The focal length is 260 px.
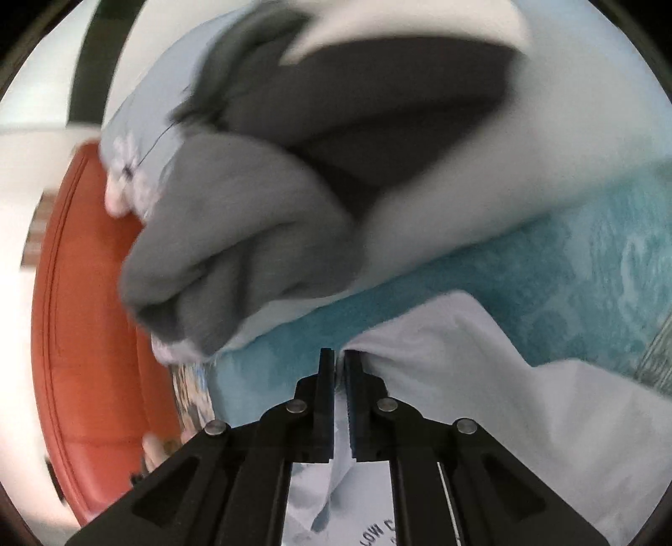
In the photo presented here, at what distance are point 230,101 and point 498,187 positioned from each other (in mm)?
156

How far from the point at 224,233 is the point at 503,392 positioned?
0.490 feet

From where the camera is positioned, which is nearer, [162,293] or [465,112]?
[465,112]

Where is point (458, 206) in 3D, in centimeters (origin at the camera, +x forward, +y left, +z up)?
(10.3, -5.7, 3.6)

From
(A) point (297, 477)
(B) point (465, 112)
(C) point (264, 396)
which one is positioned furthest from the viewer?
(C) point (264, 396)

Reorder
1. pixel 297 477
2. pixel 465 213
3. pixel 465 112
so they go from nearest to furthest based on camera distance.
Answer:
pixel 465 112 → pixel 465 213 → pixel 297 477

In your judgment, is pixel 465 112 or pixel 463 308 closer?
pixel 465 112

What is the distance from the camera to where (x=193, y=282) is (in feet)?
0.357

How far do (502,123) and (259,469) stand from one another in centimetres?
14.8

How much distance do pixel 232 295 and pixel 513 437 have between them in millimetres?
161

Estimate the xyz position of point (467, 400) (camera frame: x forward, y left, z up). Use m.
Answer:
(0.117, -0.072, -0.062)

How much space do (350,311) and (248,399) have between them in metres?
0.226

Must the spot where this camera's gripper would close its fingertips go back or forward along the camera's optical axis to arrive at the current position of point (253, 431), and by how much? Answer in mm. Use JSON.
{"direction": "back", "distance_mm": 61}

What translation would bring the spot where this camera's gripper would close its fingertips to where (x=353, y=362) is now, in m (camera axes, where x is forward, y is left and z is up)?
(-0.018, -0.007, 0.003)

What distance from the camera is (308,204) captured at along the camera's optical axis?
10.0 cm

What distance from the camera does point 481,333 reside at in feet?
0.375

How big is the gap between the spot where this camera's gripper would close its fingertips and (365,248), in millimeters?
59

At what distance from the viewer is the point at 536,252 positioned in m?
0.101

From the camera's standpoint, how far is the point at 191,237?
95 millimetres

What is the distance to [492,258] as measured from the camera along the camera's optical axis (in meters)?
0.120

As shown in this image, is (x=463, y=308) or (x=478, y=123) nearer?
(x=478, y=123)

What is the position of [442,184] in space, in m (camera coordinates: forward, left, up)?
(0.101, -0.048, 0.046)

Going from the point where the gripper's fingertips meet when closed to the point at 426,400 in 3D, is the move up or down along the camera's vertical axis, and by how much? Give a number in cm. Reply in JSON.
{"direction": "down", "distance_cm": 3.1}

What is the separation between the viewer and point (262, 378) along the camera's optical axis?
0.288 m

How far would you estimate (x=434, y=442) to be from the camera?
6.2 centimetres

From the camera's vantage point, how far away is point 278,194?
9.4 cm

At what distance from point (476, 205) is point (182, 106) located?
207mm
